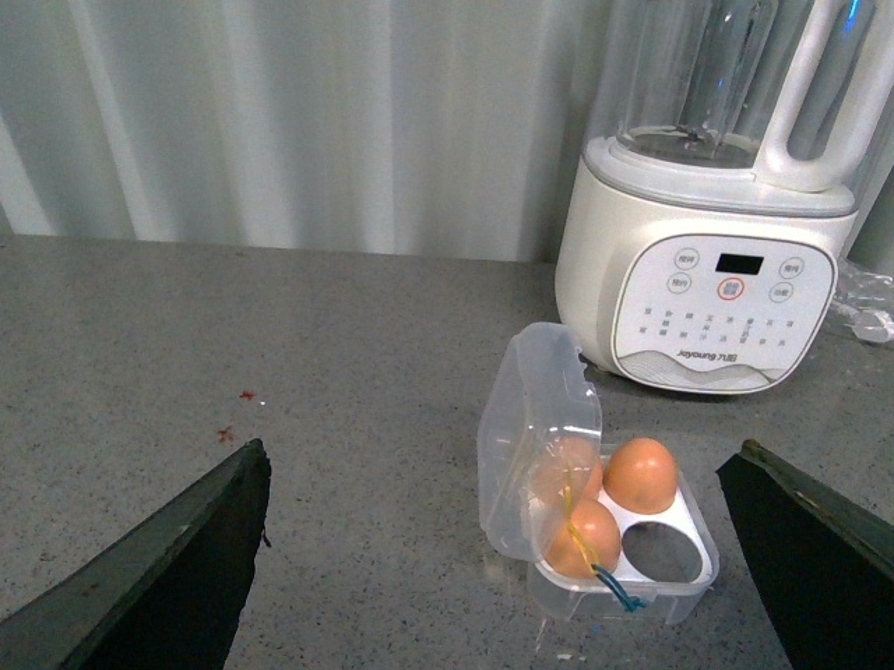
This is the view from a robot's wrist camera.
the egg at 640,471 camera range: 0.32 meters
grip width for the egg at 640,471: 0.04 meters
